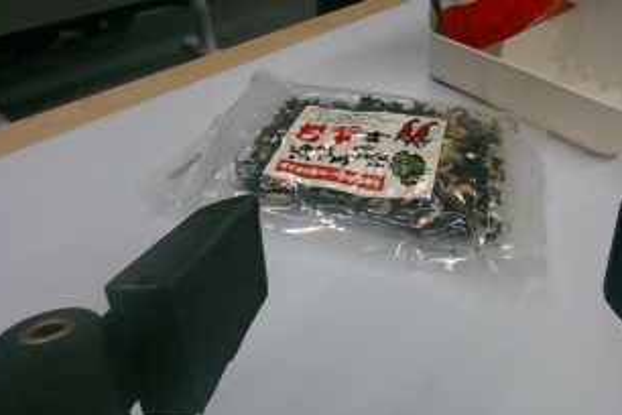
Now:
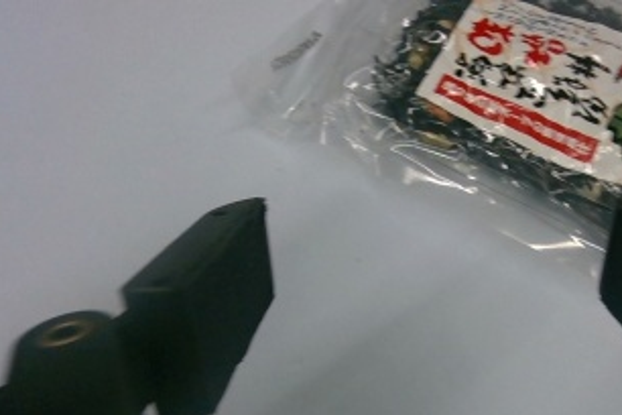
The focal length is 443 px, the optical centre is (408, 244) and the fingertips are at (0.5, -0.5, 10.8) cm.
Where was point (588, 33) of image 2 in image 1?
[377, 118]
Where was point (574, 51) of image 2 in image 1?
[367, 130]
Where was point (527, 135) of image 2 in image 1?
[339, 183]
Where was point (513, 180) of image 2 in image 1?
[333, 212]
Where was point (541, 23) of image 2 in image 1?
[346, 118]
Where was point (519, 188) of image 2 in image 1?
[338, 216]
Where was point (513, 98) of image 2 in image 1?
[327, 164]
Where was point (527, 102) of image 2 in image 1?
[336, 164]
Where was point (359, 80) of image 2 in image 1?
[225, 173]
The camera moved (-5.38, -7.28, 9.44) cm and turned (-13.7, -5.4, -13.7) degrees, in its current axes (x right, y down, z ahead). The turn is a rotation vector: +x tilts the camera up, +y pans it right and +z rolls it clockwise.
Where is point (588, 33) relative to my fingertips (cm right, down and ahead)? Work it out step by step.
Same point in image 1: (377, 118)
Lens distortion: small
With the camera's turn undone = (377, 118) rotated by (13.7, 5.4, 13.7) degrees = (465, -6)
Parallax in x = 465 − 588 = -123 px
Pixels from centre = 465 − 408 = 57 px
Depth = (focal length × move right − pixels from centre × move ahead) / parallax = (443 × (-5.38) − 57 × 9.44) / (-123) = (-2383.34 − 538.08) / (-123) = -2921.42 / (-123) = 23.8 cm
Right of the camera = (x − centre x) × depth / focal length = (588 − 408) × 23.8 / 443 = 9.7 cm
Down from the camera = (y − centre y) × depth / focal length = (33 − 244) × 23.8 / 443 = -11.3 cm
Offset = (right, down, depth) − fingertips = (9.7, -11.3, 23.8) − (0.5, -0.5, 10.8) = (9.2, -10.8, 13.0) cm
Between the fingers? no
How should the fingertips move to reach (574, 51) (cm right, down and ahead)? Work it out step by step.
Same point in image 1: (367, 130)
Lens distortion: small
With the camera's turn undone = (367, 130) rotated by (13.7, 5.4, 13.7) degrees = (451, 6)
Parallax in x = 451 − 574 = -123 px
Pixels from centre = 451 − 408 = 43 px
Depth = (focal length × move right − pixels from centre × move ahead) / parallax = (443 × (-5.38) − 43 × 9.44) / (-123) = (-2383.34 − 405.92) / (-123) = -2789.26 / (-123) = 22.7 cm
Right of the camera = (x − centre x) × depth / focal length = (574 − 408) × 22.7 / 443 = 8.5 cm
Down from the camera = (y − centre y) × depth / focal length = (51 − 244) × 22.7 / 443 = -9.9 cm
Offset = (right, down, depth) − fingertips = (8.5, -9.9, 22.7) − (0.5, -0.5, 10.8) = (8.0, -9.4, 11.9) cm
Between the fingers? no
